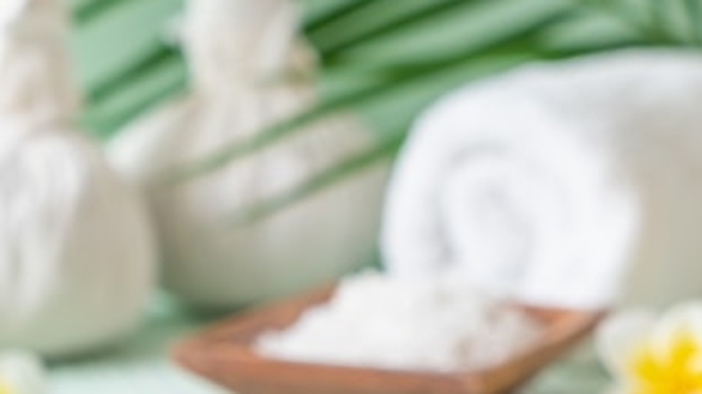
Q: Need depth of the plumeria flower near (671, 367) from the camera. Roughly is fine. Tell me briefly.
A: Roughly 0.92 m from the viewpoint.
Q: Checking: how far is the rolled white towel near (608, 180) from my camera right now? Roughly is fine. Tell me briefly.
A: The rolled white towel near (608, 180) sits about 0.98 m away.
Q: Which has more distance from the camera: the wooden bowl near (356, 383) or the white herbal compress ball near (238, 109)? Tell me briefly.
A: The white herbal compress ball, by depth.
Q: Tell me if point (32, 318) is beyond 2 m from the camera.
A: No.
